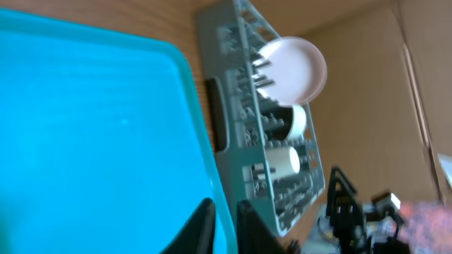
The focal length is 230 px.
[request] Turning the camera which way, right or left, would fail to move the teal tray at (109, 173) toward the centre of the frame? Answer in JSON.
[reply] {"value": "right"}
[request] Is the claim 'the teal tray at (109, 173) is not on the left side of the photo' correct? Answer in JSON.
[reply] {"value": "no"}
